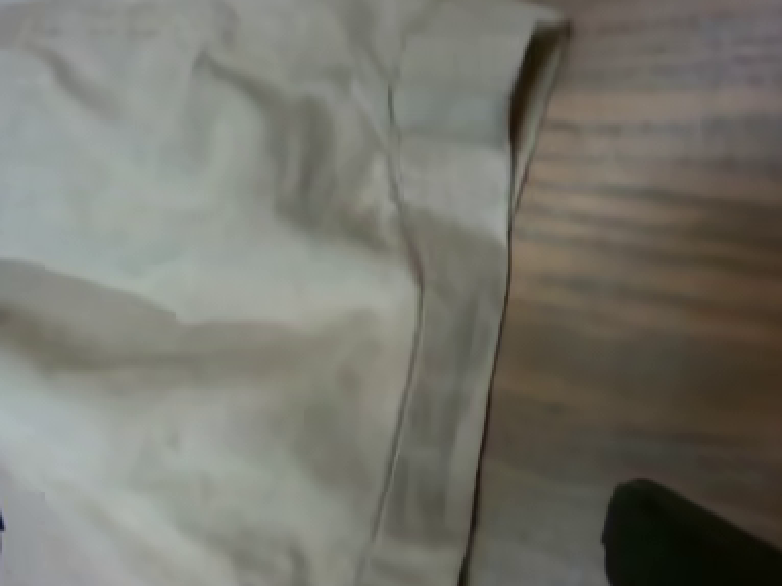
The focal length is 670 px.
> Determine how far the end effector tips are from the hem at <450, 374>.
89 mm
